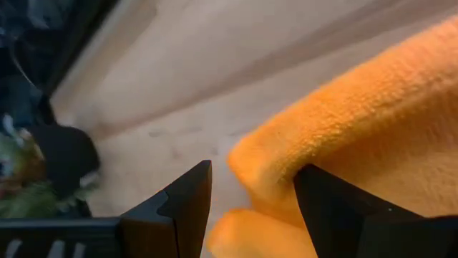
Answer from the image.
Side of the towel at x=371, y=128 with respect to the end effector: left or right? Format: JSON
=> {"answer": "right"}
